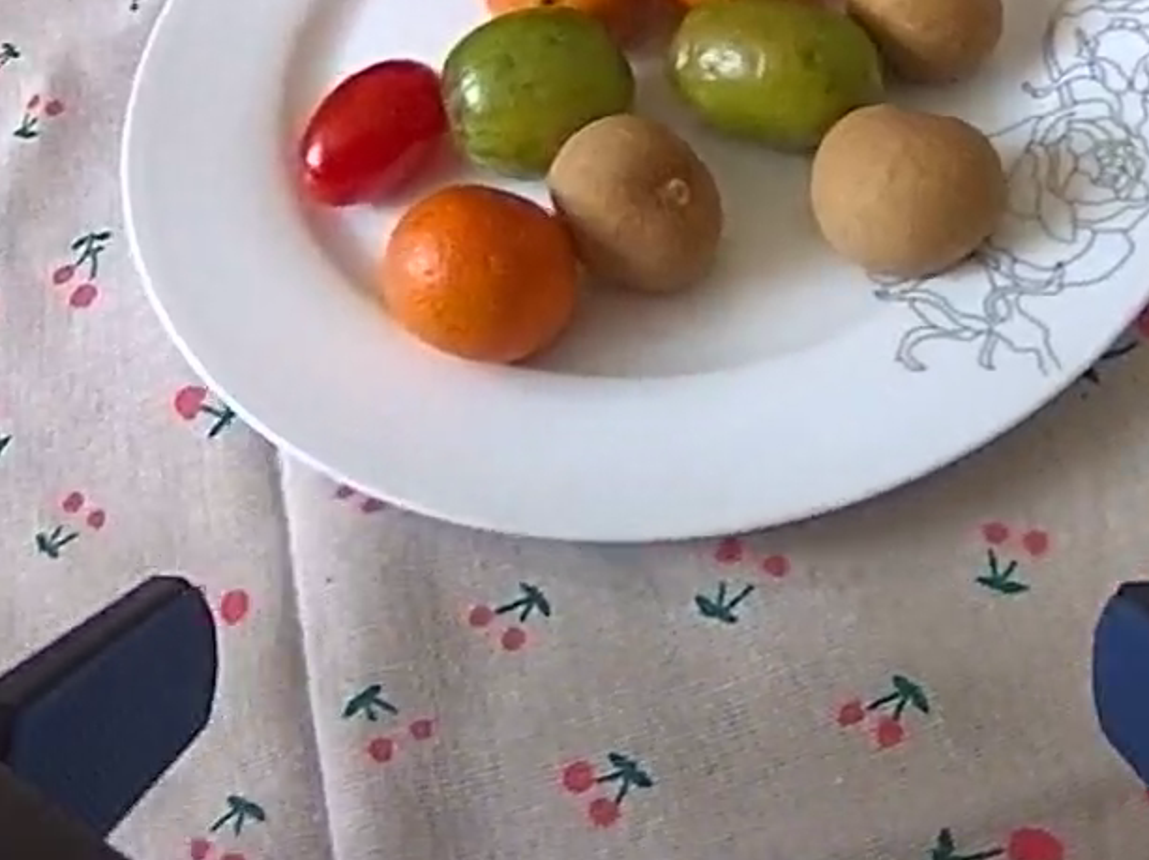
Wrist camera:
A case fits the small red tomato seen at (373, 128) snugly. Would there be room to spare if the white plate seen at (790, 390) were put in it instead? No
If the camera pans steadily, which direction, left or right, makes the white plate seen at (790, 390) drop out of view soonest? Left
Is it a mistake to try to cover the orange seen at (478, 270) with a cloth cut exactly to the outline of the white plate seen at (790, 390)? No
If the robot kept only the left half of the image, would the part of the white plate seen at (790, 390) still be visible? No
